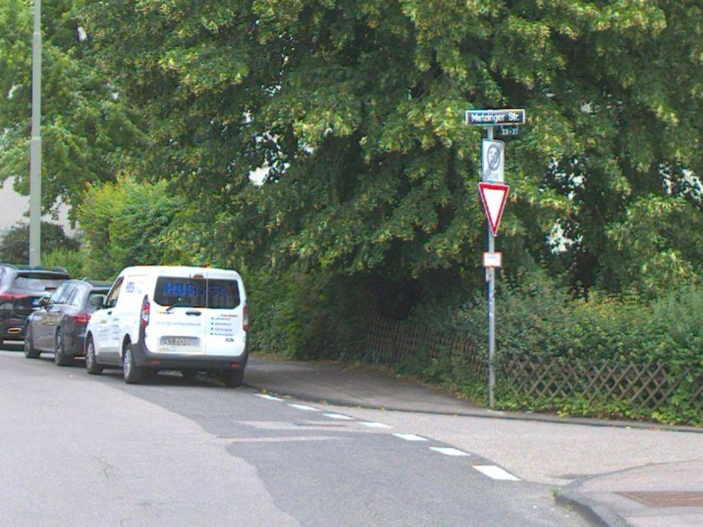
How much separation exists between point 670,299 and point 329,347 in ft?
28.6

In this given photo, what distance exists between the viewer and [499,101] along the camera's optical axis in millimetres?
42890

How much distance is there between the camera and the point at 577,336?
40789 mm

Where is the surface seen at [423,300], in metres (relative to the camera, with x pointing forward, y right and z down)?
(47.09, 1.15, 0.60)

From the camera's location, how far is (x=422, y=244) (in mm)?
44687

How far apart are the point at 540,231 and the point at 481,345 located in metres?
2.34

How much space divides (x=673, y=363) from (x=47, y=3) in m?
40.9

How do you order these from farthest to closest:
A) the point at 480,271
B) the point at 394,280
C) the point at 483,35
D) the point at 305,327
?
1. the point at 305,327
2. the point at 394,280
3. the point at 480,271
4. the point at 483,35

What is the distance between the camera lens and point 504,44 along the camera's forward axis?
43379 mm

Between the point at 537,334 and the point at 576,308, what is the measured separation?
25.3 inches

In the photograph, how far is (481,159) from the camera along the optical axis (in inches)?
1703

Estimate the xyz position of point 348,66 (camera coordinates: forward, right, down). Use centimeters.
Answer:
(4557, -4, -303)

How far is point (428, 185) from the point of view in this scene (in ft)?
143

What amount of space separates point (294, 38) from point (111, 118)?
35159mm

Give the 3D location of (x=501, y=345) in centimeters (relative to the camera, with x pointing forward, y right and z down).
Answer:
(4253, 216, 118)

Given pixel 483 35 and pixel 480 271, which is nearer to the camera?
pixel 483 35

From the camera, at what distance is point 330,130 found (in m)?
42.1

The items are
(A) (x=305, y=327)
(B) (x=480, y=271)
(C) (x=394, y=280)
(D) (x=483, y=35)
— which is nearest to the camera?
(D) (x=483, y=35)

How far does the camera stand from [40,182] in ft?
256

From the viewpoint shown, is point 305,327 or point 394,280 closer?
point 394,280

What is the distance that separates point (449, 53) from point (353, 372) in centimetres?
755

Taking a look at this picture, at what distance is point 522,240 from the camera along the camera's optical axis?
4100 centimetres
